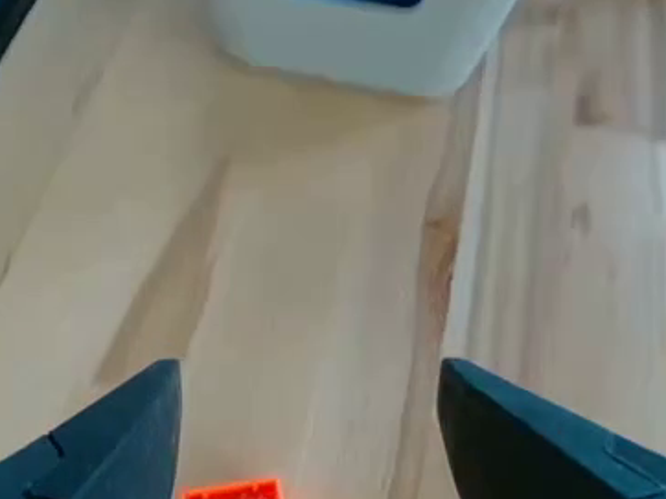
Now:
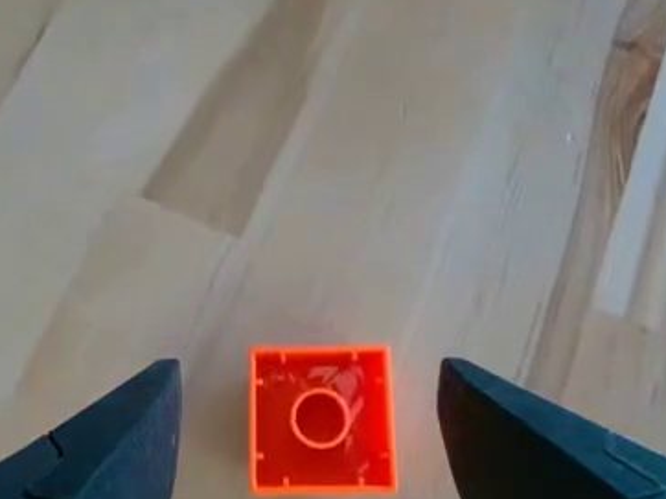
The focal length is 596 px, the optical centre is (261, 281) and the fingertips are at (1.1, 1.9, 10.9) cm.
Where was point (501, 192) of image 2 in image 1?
[356, 348]
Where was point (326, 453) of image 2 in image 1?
out of view
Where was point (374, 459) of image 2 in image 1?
out of view
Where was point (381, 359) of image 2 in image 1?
[275, 488]
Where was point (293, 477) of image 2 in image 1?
out of view
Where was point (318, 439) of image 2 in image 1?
out of view
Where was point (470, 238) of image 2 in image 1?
[336, 388]
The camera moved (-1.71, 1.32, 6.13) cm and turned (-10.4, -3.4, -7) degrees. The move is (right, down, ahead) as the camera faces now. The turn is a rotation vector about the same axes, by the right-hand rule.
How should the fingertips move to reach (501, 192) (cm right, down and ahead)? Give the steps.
Match in image 1: (356, 348)
Lens distortion: small
With the camera's turn undone = (356, 348) rotated by (10.4, 3.4, 7) degrees = (390, 253)
Parallax in x = 390 − 501 = -111 px
Pixels from centre = 390 − 261 = 129 px
Depth = (focal length × move right − pixels from centre × move ahead) / parallax = (596 × (-1.71) − 129 × 6.13) / (-111) = (-1019.16 − 790.77) / (-111) = -1809.93 / (-111) = 16.3 cm
Right of the camera = (x − centre x) × depth / focal length = (501 − 261) × 16.3 / 596 = 6.6 cm
Down from the camera = (y − centre y) × depth / focal length = (192 − 281) × 16.3 / 596 = -2.4 cm
From the fingertips = (right, down, depth) − fingertips = (6.6, -2.4, 16.3) − (1.1, 1.9, 10.9) = (5.5, -4.3, 5.4) cm
Between the fingers? no
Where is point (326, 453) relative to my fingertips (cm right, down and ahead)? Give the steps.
Match in image 1: out of view, so can't triangulate
Depth by eye ≈ 13.0 cm
Right of the camera = (x − centre x) × depth / focal length = (326 − 261) × 13.0 / 596 = 1.4 cm
Down from the camera = (y − centre y) × depth / focal length = (453 − 281) × 13.0 / 596 = 3.8 cm
From the fingertips = (right, down, depth) − fingertips = (1.4, 3.8, 13.0) − (1.1, 1.9, 10.9) = (0.3, 1.9, 2.1) cm
Between the fingers? no
